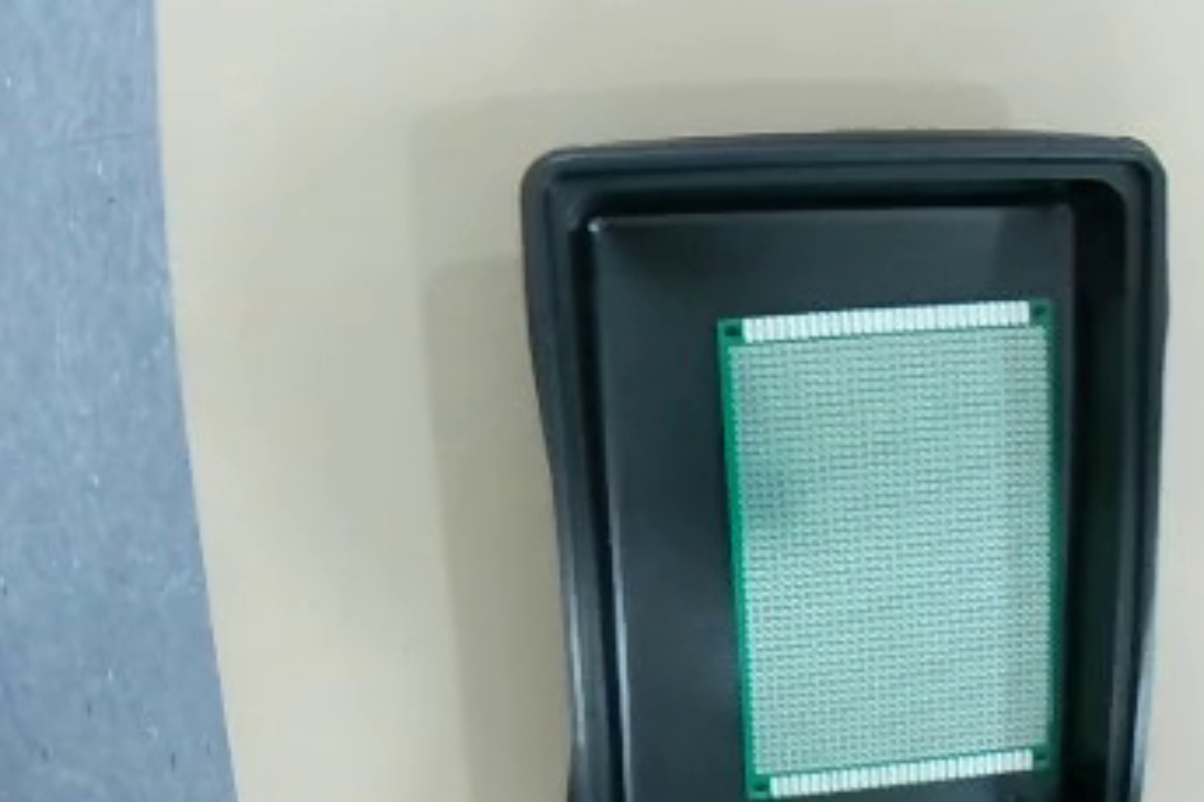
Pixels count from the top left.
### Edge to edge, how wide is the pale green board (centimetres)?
To fit around the pale green board, the fingers should spread 8.1 centimeters.

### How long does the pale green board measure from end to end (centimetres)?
Taking its longest dimension, the pale green board measures about 11.8 centimeters.

